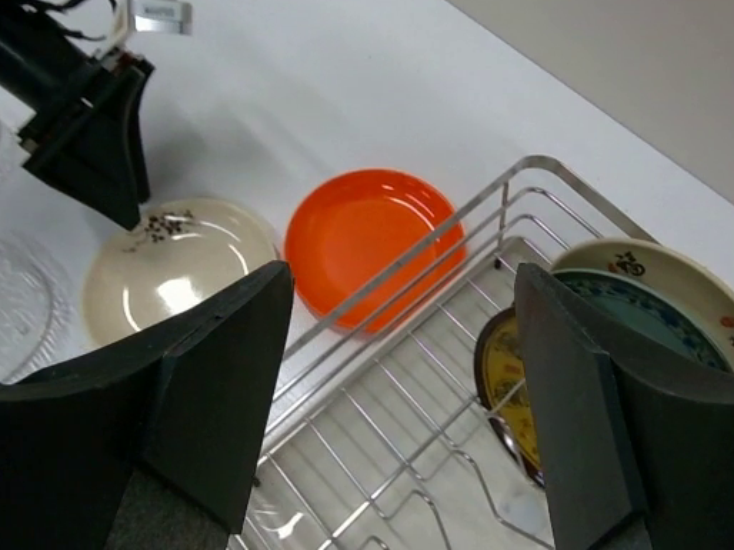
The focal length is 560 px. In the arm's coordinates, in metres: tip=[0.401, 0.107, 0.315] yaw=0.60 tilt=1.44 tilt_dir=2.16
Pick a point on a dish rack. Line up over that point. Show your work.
Dish rack: pixel (384, 456)
Where the gripper would land: (382, 451)
Gap right in the image ≈ 0.002 m
Gap up in the image ≈ -0.004 m
Image right, in the arm's axes = (cos(yaw), sin(yaw)) = (cos(0.60), sin(0.60)) = (0.825, 0.565)
Image up, in the arm's axes = (-sin(yaw), cos(yaw)) = (-0.565, 0.825)
Move = gap right * image right + gap up * image up = 0.002 * (0.825, 0.565) + (-0.004) * (-0.565, 0.825) = (0.004, -0.002) m
Goal = tip + move = (0.401, 0.107) + (0.004, -0.002) = (0.405, 0.105) m
Distance to move = sqrt(0.004^2 + (-0.002)^2) = 0.004 m
Already lined up (within 0.02 m)? 0.004 < 0.02, so yes
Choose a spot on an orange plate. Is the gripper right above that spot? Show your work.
Orange plate: pixel (364, 215)
Where the gripper would land: (382, 451)
Gap right in the image ≈ -0.025 m
Gap up in the image ≈ 0.194 m
Image right, in the arm's axes = (cos(yaw), sin(yaw)) = (cos(0.60), sin(0.60)) = (0.825, 0.565)
Image up, in the arm's axes = (-sin(yaw), cos(yaw)) = (-0.565, 0.825)
Move = gap right * image right + gap up * image up = -0.025 * (0.825, 0.565) + 0.194 * (-0.565, 0.825) = (-0.130, 0.146) m
Goal = tip + move = (0.401, 0.107) + (-0.130, 0.146) = (0.271, 0.253) m
Distance to move = sqrt((-0.130)^2 + 0.146^2) = 0.195 m
Lined up (within 0.02 m)? 0.195 >= 0.02, so no
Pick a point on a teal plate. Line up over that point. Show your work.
Teal plate: pixel (619, 296)
Where the gripper would land: (382, 451)
Gap right in the image ≈ 0.120 m
Gap up in the image ≈ 0.056 m
Image right, in the arm's axes = (cos(yaw), sin(yaw)) = (cos(0.60), sin(0.60)) = (0.825, 0.565)
Image up, in the arm's axes = (-sin(yaw), cos(yaw)) = (-0.565, 0.825)
Move = gap right * image right + gap up * image up = 0.120 * (0.825, 0.565) + 0.056 * (-0.565, 0.825) = (0.067, 0.114) m
Goal = tip + move = (0.401, 0.107) + (0.067, 0.114) = (0.468, 0.221) m
Distance to move = sqrt(0.067^2 + 0.114^2) = 0.132 m
Already lined up (within 0.02 m)? 0.132 >= 0.02, so no
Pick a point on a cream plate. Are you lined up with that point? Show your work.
Cream plate: pixel (193, 246)
Where the gripper would land: (382, 451)
Gap right in the image ≈ -0.168 m
Gap up in the image ≈ 0.160 m
Image right, in the arm's axes = (cos(yaw), sin(yaw)) = (cos(0.60), sin(0.60)) = (0.825, 0.565)
Image up, in the arm's axes = (-sin(yaw), cos(yaw)) = (-0.565, 0.825)
Move = gap right * image right + gap up * image up = -0.168 * (0.825, 0.565) + 0.160 * (-0.565, 0.825) = (-0.229, 0.037) m
Goal = tip + move = (0.401, 0.107) + (-0.229, 0.037) = (0.172, 0.144) m
Distance to move = sqrt((-0.229)^2 + 0.037^2) = 0.232 m
Lined up (within 0.02 m)? 0.232 >= 0.02, so no
